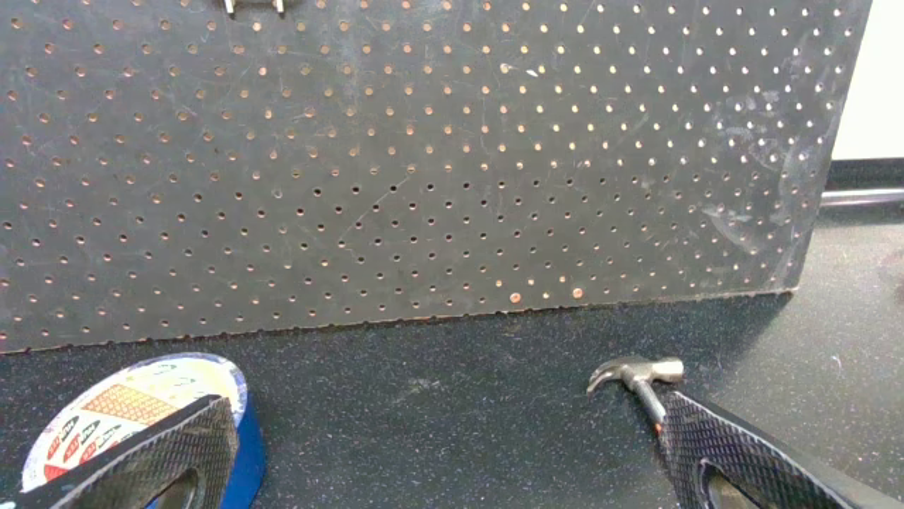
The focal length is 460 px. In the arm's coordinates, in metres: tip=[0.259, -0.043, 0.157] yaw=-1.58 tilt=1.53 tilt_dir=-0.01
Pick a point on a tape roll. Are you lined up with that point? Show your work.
Tape roll: at (143, 396)
Where the gripper would land, going straight down: below the picture
Error right in the picture ≈ -0.158 m
Error up in the picture ≈ 0.097 m
Picture right, in the arm's axes = (cos(yaw), sin(yaw)) = (cos(-1.58), sin(-1.58)) = (-0.009, -1.000)
Picture up, in the arm's axes = (-sin(yaw), cos(yaw)) = (1.000, -0.009)
Move = error right * picture right + error up * picture up = -0.158 * (-0.009, -1.000) + 0.097 * (1.000, -0.009) = (0.098, 0.157) m
Goal = tip + move = (0.259, -0.043) + (0.098, 0.157) = (0.357, 0.114) m
Distance to move = sqrt(0.098^2 + 0.157^2) = 0.185 m
Lined up (within 0.02 m)? 0.185 >= 0.02, so no
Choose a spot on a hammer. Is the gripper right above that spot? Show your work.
Hammer: at (636, 373)
Where the gripper would land, going straight down: below the picture
Error right in the picture ≈ 0.121 m
Error up in the picture ≈ 0.149 m
Picture right, in the arm's axes = (cos(yaw), sin(yaw)) = (cos(-1.58), sin(-1.58)) = (-0.009, -1.000)
Picture up, in the arm's axes = (-sin(yaw), cos(yaw)) = (1.000, -0.009)
Move = error right * picture right + error up * picture up = 0.121 * (-0.009, -1.000) + 0.149 * (1.000, -0.009) = (0.148, -0.122) m
Goal = tip + move = (0.259, -0.043) + (0.148, -0.122) = (0.407, -0.165) m
Distance to move = sqrt(0.148^2 + (-0.122)^2) = 0.192 m
Lined up (within 0.02 m)? 0.192 >= 0.02, so no
